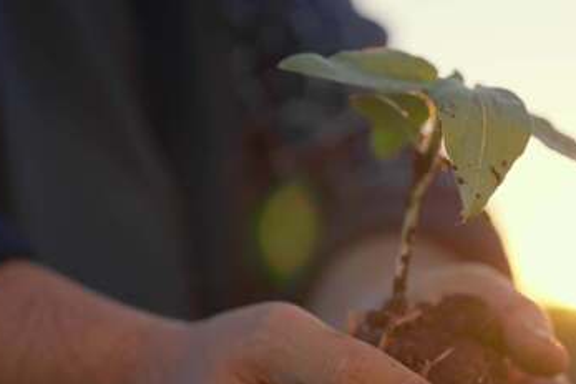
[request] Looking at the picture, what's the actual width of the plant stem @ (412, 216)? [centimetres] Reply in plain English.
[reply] The plant stem @ (412, 216) is approximately 0.5 centimetres in width.
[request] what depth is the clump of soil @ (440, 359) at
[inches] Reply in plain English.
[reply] The clump of soil @ (440, 359) is at a depth of 21.5 inches.
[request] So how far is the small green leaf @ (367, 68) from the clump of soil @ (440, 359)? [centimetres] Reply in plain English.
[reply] The distance of the small green leaf @ (367, 68) from the clump of soil @ (440, 359) is about 10.8 centimetres.
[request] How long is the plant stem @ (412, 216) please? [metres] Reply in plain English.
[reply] The longest side of the plant stem @ (412, 216) is approximately 0.071 metres.
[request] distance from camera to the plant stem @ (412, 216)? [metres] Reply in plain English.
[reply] The plant stem @ (412, 216) is at a depth of 0.559 metres.
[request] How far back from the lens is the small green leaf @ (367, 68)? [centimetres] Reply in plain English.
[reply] Along the camera's viewing axis, the small green leaf @ (367, 68) is 52.0 centimetres out.
